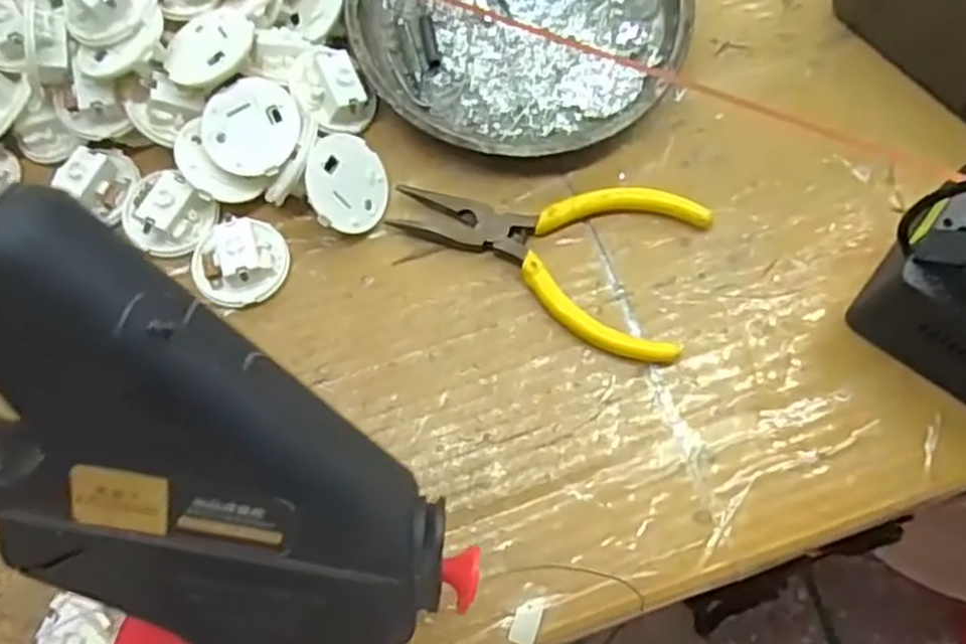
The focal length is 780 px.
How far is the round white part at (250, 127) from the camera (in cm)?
31.1
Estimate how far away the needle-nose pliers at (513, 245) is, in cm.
31.0
